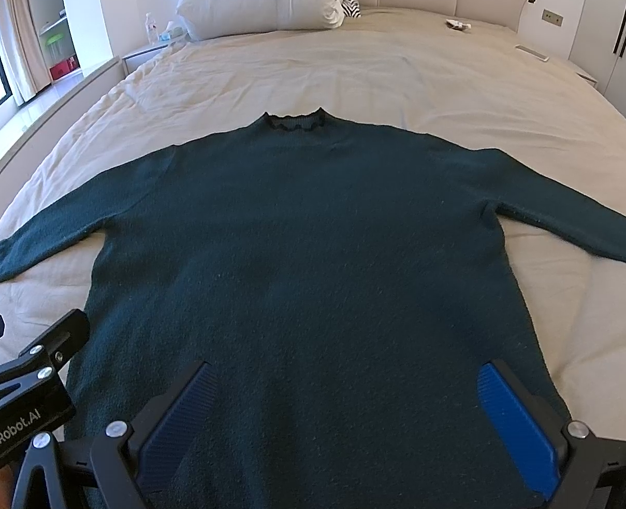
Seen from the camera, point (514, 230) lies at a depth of 0.308 metres.
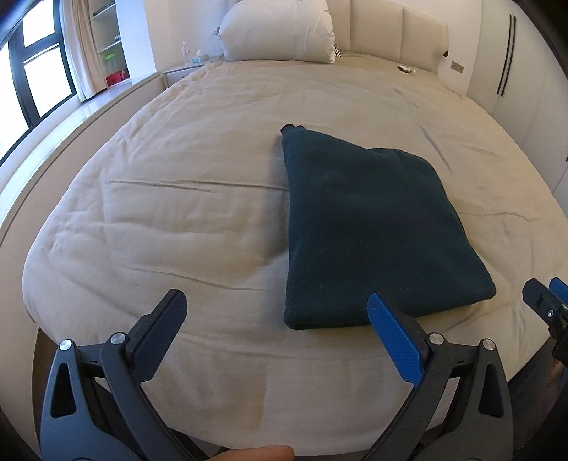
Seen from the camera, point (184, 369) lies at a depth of 0.145 metres.
